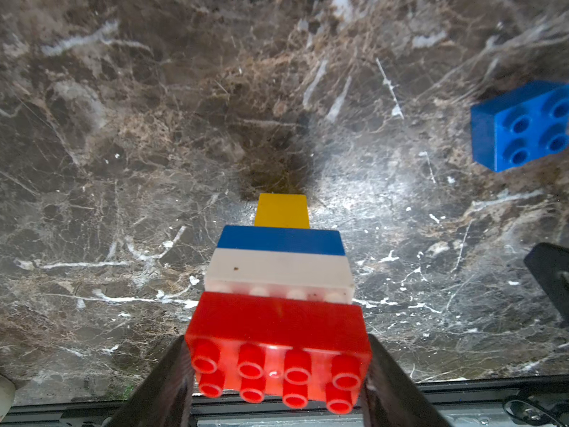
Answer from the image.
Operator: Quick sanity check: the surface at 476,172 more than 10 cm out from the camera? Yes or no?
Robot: Yes
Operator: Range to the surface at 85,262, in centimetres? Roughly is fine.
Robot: ~20 cm
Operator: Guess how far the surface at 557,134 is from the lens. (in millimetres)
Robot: ~122 mm
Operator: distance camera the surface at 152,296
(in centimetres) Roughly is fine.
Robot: ~22 cm
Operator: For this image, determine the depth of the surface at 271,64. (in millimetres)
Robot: ~128 mm
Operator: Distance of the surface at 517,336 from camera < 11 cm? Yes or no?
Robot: No
